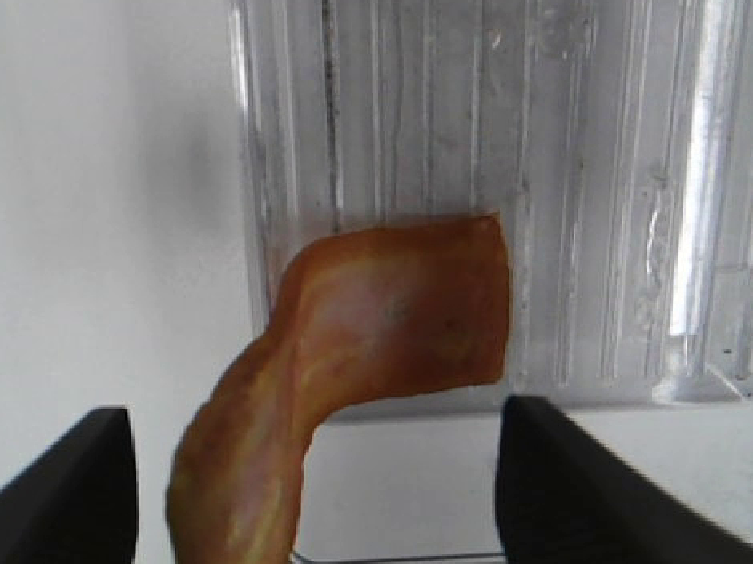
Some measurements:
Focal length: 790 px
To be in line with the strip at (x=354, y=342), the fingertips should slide 11 mm to the right.
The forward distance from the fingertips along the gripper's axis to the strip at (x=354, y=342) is 64 mm.
